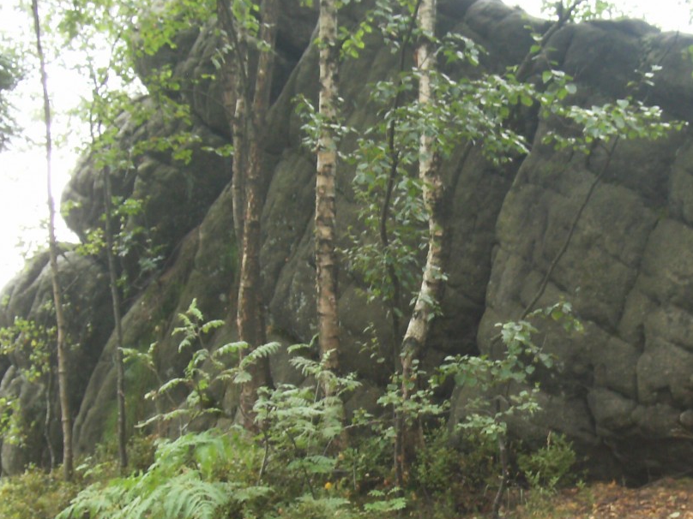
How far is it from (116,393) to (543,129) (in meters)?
10.2

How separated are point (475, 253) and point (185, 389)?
668 cm

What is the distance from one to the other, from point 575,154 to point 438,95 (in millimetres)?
2580

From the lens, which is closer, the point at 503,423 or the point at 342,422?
the point at 503,423

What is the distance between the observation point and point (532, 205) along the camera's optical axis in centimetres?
1304

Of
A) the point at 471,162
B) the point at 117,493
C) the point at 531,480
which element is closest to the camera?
the point at 117,493

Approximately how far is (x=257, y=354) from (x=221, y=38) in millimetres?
10249

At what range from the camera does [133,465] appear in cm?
1494

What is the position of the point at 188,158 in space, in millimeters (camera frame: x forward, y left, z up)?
(14923, 2775, 1782)

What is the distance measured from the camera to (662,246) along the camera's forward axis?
11.9 meters

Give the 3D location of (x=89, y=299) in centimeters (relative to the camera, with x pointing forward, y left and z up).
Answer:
(1911, 578, -92)

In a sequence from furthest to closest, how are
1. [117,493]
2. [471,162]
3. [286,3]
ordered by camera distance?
[286,3]
[471,162]
[117,493]

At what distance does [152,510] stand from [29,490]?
27.1 feet

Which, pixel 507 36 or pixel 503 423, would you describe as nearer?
pixel 503 423

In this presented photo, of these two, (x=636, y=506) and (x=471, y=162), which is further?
(x=471, y=162)

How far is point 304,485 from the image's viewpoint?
31.8ft

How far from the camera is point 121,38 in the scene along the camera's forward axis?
52.5 ft

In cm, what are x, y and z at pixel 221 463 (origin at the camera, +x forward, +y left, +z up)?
(994, 150, -247)

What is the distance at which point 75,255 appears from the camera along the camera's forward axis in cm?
1977

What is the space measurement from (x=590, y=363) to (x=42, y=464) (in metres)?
12.6

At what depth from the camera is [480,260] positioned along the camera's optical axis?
44.0 ft

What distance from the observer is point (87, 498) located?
9.60 m

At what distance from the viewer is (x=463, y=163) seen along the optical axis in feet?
45.7
